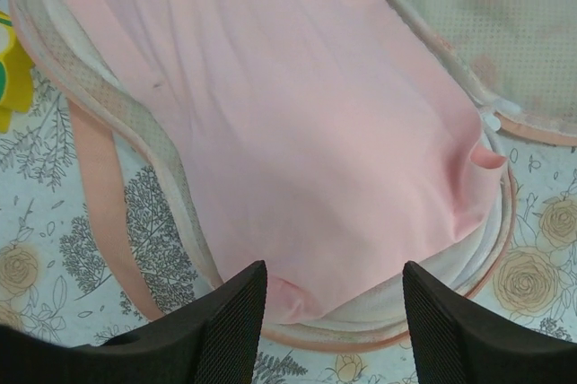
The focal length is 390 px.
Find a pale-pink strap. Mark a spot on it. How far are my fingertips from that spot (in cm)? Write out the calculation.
Where the fingertips would meet: pixel (336, 265), depth ≈ 14.9 cm
Pale-pink strap: pixel (100, 176), depth ≈ 23.1 cm
Forward = object depth − fingertip depth = 23.1 − 14.9 = 8.2 cm
Right of the fingertips ≈ -14.3 cm
Down from the fingertips ≈ -4.3 cm
Distance = √(forward² + right² + down²) = √(8.2² + (-14.3)² + (-4.3)²) = 17.0 cm
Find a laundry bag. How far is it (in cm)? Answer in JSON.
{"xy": [296, 114], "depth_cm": 20.2}
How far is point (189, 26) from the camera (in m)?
0.201
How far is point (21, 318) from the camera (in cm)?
23.5
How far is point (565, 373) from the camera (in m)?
0.048
